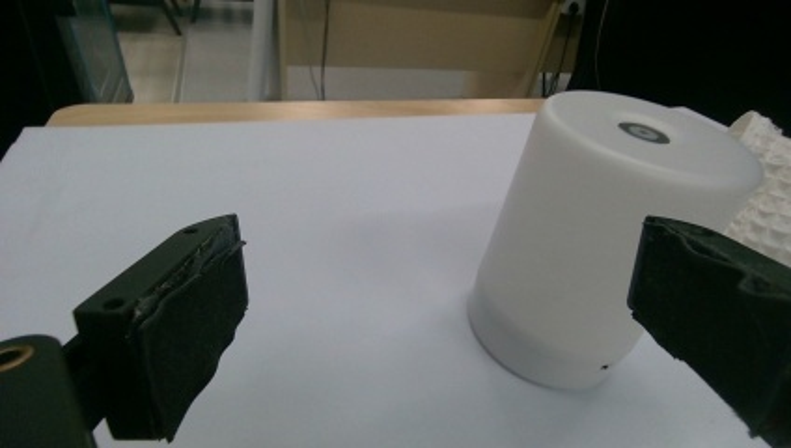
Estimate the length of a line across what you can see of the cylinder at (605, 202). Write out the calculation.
Physical span ≈ 14.2 cm
Endpoints: (490, 353), (676, 111)
Apparent span = √((676 − 490)² + (353 − 111)²) = 305 px
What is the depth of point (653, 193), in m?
0.139
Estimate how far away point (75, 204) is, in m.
0.261
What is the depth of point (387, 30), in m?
1.573
